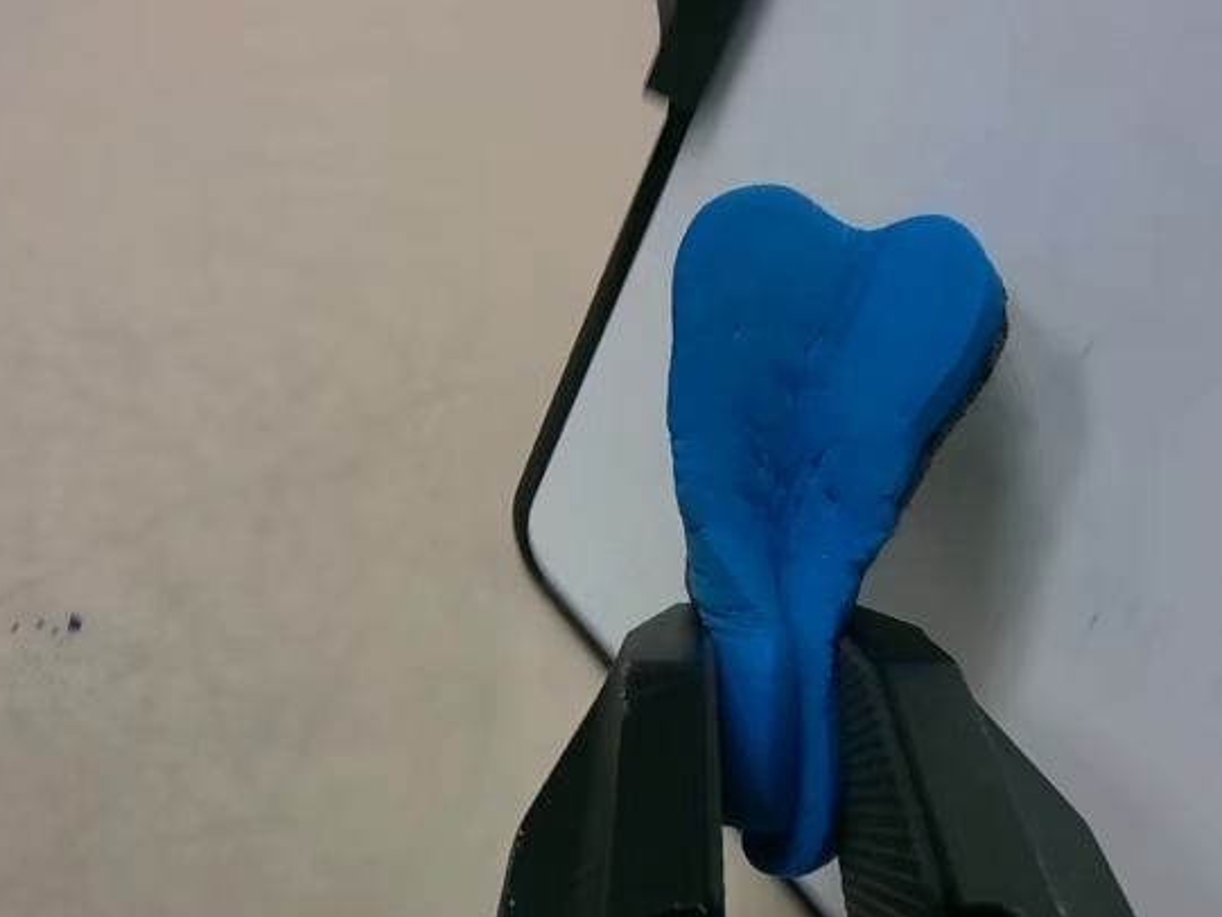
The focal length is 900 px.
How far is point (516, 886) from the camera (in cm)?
6.5
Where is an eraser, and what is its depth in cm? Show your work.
Pixel: (825, 448)
Edges: (740, 832), (854, 226)
Size in pixels = √((854 - 740)² + (832 - 226)²) = 617 px
Physical size ≈ 6.8 cm
Distance = focal length · physical size / size in pixels = 900 · 6.8 / 617 = 9.9 cm
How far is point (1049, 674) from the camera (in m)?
0.102
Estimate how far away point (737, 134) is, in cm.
12.8
